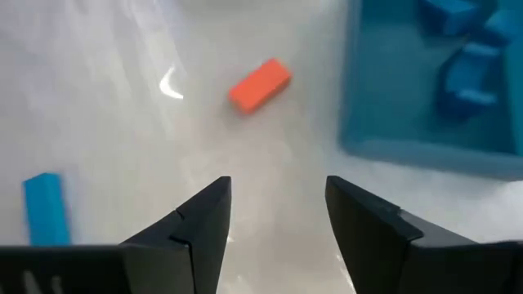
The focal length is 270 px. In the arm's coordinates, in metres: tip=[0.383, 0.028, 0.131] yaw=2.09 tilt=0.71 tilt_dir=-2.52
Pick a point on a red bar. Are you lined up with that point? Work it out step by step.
Red bar: pixel (260, 84)
Spot straight below the gripper: (284, 217)
Gap right in the image ≈ -0.021 m
Gap up in the image ≈ 0.123 m
Image right, in the arm's axes = (cos(yaw), sin(yaw)) = (cos(2.09), sin(2.09)) = (-0.496, 0.868)
Image up, in the arm's axes = (-sin(yaw), cos(yaw)) = (-0.868, -0.496)
Move = gap right * image right + gap up * image up = -0.021 * (-0.496, 0.868) + 0.123 * (-0.868, -0.496) = (-0.096, -0.079) m
Goal = tip + move = (0.383, 0.028) + (-0.096, -0.079) = (0.287, -0.051) m
Distance to move = sqrt((-0.096)^2 + (-0.079)^2) = 0.124 m
Lined up (within 0.02 m)? 0.124 >= 0.02, so no
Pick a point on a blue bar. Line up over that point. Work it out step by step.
Blue bar: pixel (42, 208)
Spot straight below the gripper: (284, 217)
Gap right in the image ≈ -0.202 m
Gap up in the image ≈ 0.004 m
Image right, in the arm's axes = (cos(yaw), sin(yaw)) = (cos(2.09), sin(2.09)) = (-0.496, 0.868)
Image up, in the arm's axes = (-sin(yaw), cos(yaw)) = (-0.868, -0.496)
Move = gap right * image right + gap up * image up = -0.202 * (-0.496, 0.868) + 0.004 * (-0.868, -0.496) = (0.097, -0.177) m
Goal = tip + move = (0.383, 0.028) + (0.097, -0.177) = (0.480, -0.149) m
Distance to move = sqrt(0.097^2 + (-0.177)^2) = 0.202 m
Lined up before moving (within 0.02 m)? 0.202 >= 0.02, so no
